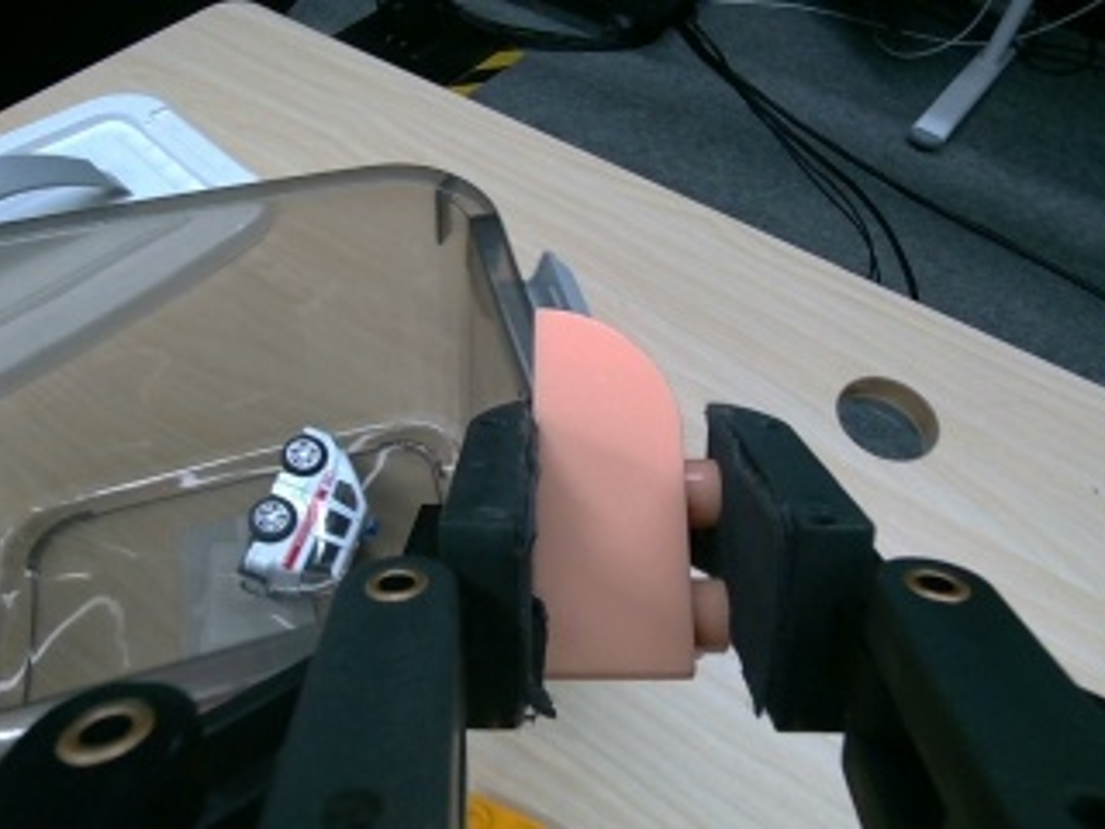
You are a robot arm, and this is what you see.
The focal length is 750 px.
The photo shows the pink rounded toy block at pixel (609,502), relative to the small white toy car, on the right.
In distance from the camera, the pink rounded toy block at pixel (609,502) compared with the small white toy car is closer.
